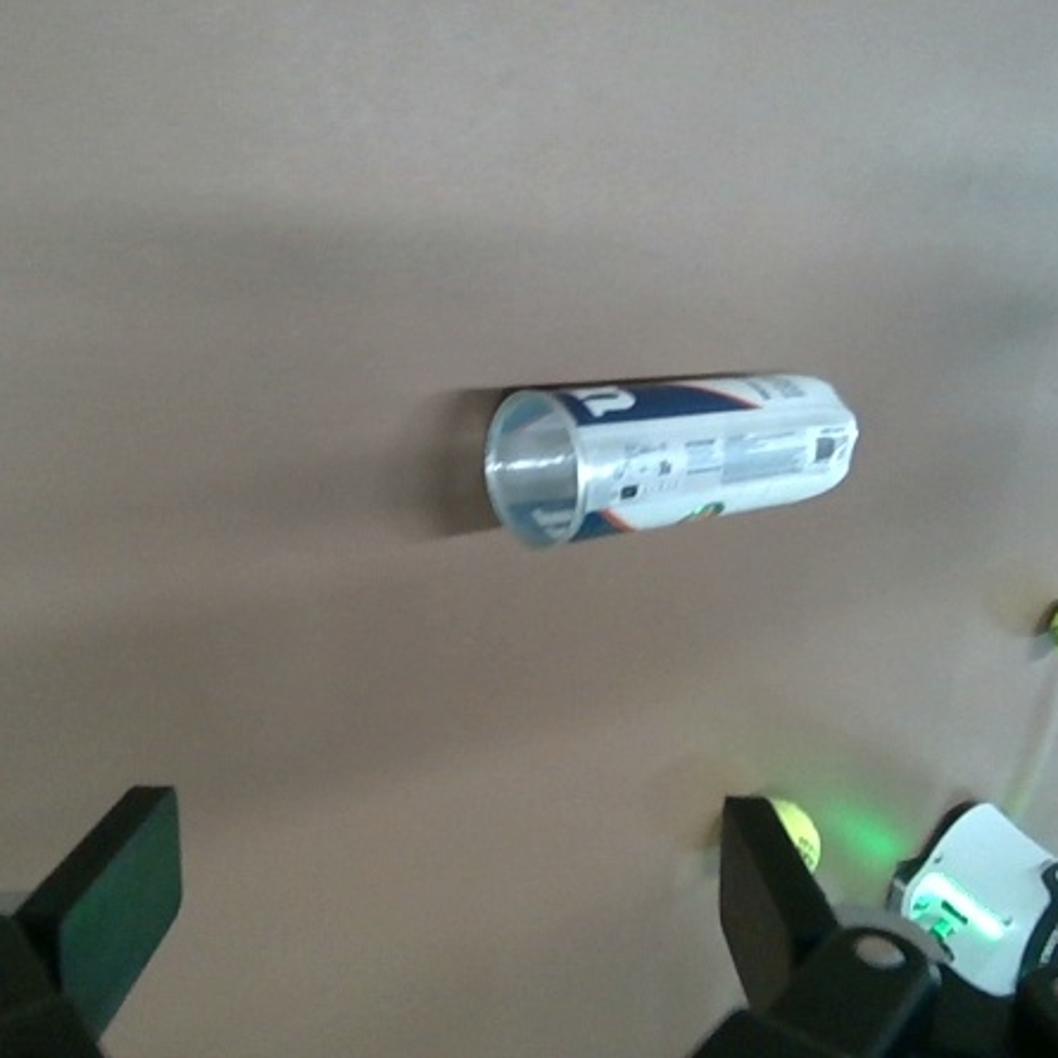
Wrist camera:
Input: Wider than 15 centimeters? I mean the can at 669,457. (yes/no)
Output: No
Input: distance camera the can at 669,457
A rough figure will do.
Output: 44 centimeters
